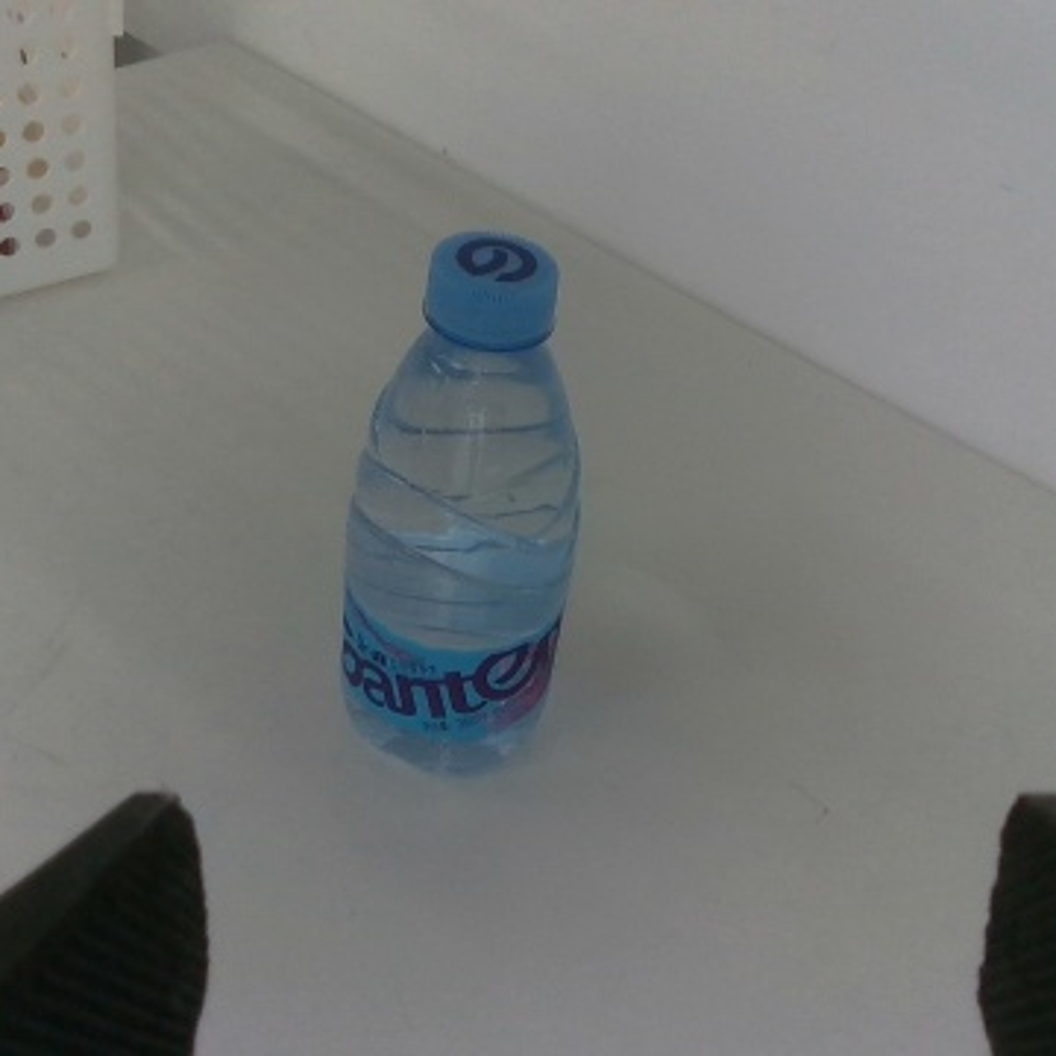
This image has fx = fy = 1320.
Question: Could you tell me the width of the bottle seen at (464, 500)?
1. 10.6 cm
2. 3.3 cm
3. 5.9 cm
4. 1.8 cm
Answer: 3.

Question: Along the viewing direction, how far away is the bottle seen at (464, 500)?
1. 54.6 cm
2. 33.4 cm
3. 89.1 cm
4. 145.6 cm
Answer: 2.

